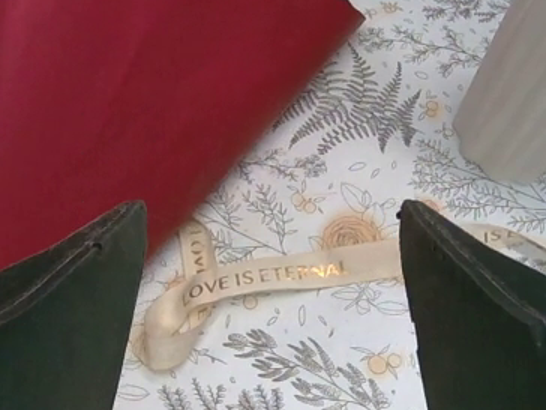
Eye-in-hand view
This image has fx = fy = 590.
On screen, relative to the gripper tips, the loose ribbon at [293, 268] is lower.
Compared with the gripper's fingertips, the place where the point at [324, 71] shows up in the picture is higher.
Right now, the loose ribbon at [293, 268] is 25.1 cm from the gripper tips.
